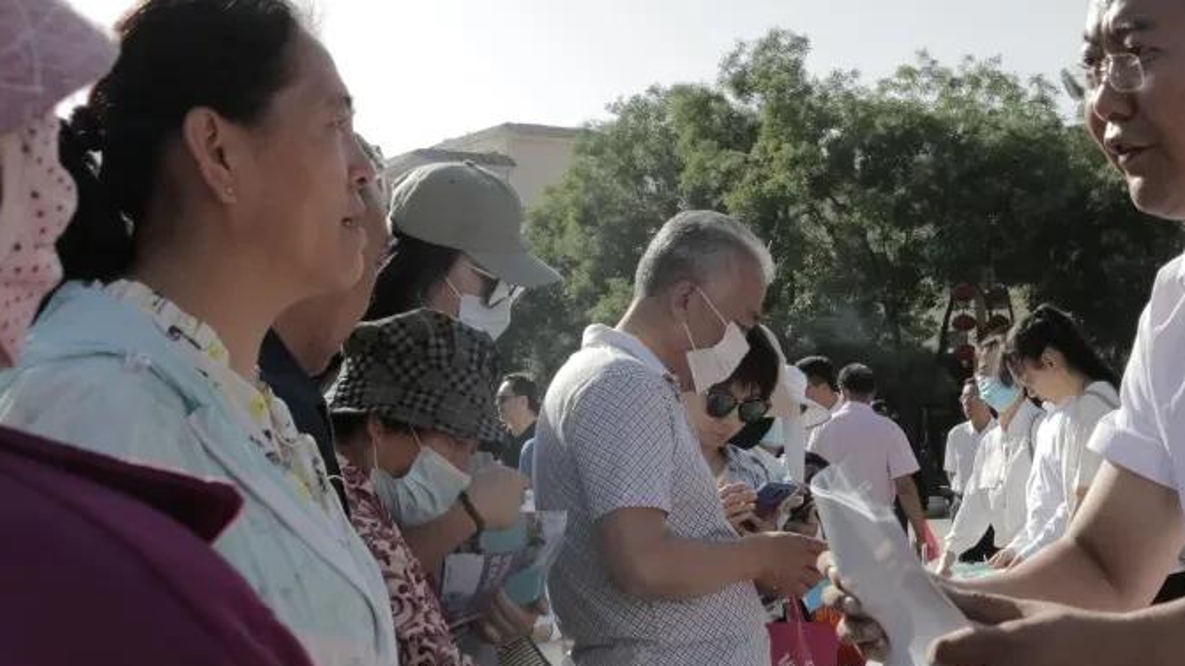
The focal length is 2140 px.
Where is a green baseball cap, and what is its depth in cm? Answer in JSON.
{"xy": [468, 219], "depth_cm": 332.4}
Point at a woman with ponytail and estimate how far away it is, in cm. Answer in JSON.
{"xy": [203, 301], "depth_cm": 202.6}
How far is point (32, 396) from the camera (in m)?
1.870
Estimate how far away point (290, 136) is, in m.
2.065
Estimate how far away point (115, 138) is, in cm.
204.3
